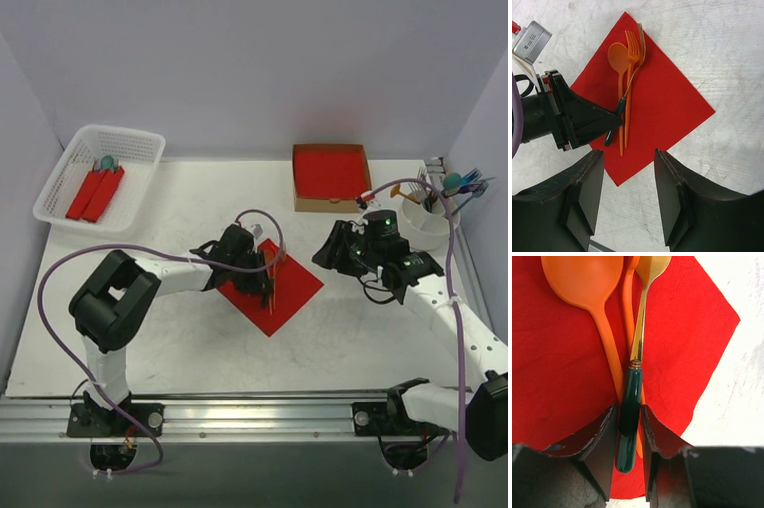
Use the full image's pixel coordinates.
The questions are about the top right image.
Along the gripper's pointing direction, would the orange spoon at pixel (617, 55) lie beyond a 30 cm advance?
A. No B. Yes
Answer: A. No
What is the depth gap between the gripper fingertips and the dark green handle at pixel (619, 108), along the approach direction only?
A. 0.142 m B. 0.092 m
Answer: A. 0.142 m
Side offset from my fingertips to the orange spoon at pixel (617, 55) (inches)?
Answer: left by 0.6 in
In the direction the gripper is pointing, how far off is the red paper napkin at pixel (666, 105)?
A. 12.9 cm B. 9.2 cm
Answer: A. 12.9 cm
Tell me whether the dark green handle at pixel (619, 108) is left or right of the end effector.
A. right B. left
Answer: B. left
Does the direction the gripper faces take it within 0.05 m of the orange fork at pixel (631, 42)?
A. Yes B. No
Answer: A. Yes
